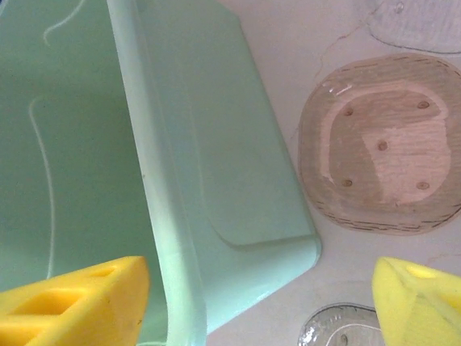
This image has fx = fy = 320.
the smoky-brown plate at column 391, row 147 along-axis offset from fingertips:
17.8 cm.
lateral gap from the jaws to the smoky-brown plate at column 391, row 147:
11.2 cm to the right.
